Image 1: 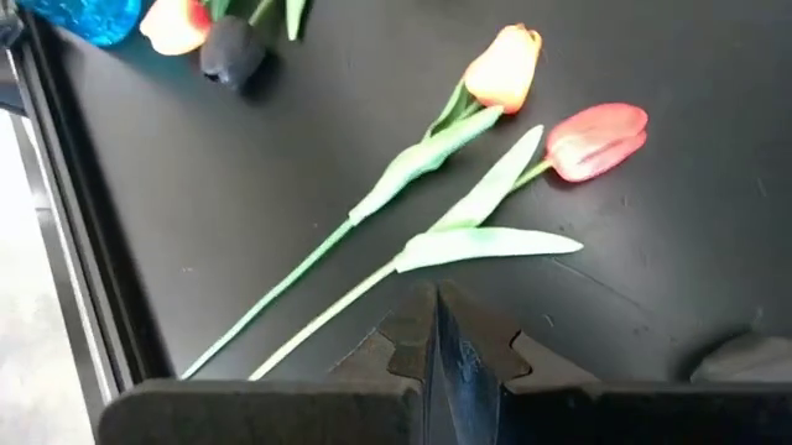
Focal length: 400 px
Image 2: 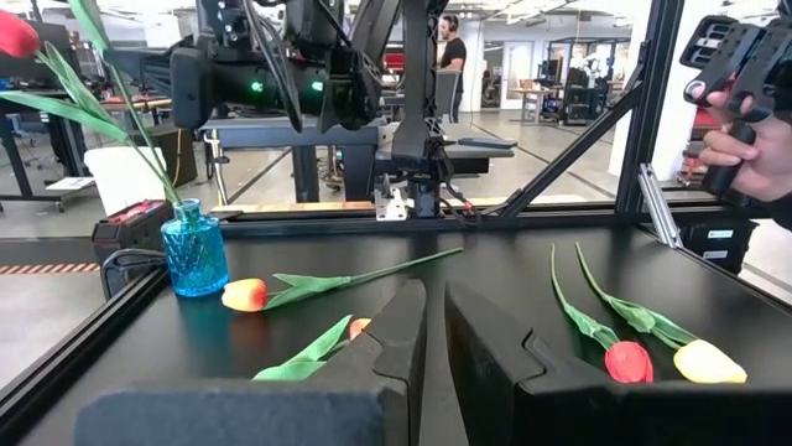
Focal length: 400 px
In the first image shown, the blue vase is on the left.
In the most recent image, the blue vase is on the left.
